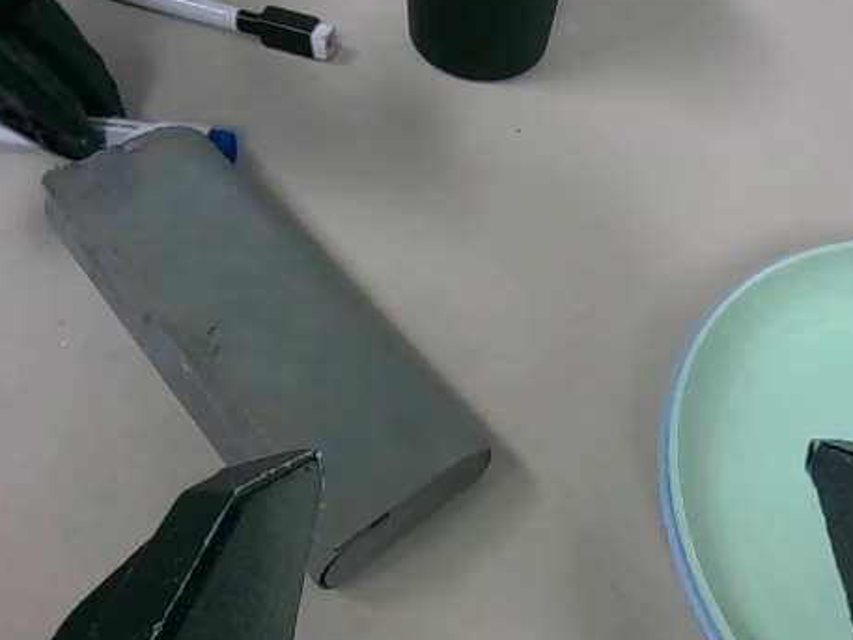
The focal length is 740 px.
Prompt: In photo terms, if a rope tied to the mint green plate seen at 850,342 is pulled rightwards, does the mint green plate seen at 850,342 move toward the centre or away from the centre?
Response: Away from the centre.

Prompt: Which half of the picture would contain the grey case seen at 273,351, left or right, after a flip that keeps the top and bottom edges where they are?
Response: Right.

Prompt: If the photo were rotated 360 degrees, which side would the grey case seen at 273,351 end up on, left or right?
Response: Left.

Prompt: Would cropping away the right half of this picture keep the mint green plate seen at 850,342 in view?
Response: No.

